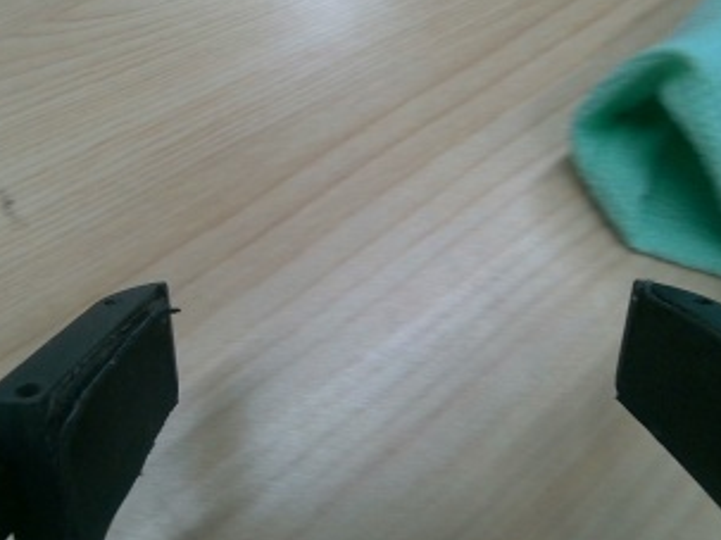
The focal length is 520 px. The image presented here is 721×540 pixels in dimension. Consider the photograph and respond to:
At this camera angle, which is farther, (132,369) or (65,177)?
(65,177)

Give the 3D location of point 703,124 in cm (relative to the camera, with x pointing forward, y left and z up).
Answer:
(12.6, -8.2, 3.5)

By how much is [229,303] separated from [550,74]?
0.123 m

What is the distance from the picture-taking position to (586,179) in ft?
0.481

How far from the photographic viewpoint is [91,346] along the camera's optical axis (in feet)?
0.224

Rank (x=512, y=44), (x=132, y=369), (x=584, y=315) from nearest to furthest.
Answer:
(x=132, y=369) < (x=584, y=315) < (x=512, y=44)

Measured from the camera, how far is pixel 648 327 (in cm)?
8.9

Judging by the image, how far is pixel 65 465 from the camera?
60 mm

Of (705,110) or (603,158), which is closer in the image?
(705,110)

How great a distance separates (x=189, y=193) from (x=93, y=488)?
0.303 ft

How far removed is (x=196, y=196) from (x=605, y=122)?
0.116 meters

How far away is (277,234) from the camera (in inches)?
5.43

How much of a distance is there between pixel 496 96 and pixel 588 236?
0.175 ft

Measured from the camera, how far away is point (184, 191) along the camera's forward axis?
0.469ft

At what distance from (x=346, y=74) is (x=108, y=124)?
75mm

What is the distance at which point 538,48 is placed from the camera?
17.2 cm

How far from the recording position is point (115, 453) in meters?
0.072

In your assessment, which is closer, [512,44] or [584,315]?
[584,315]

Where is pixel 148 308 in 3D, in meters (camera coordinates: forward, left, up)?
(0.083, 0.035, -0.006)

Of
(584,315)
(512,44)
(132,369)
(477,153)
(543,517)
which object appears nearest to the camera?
(132,369)

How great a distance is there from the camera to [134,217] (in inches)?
5.46

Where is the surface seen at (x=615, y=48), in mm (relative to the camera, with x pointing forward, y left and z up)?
(173, -84, 73)

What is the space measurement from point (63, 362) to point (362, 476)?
7.0cm
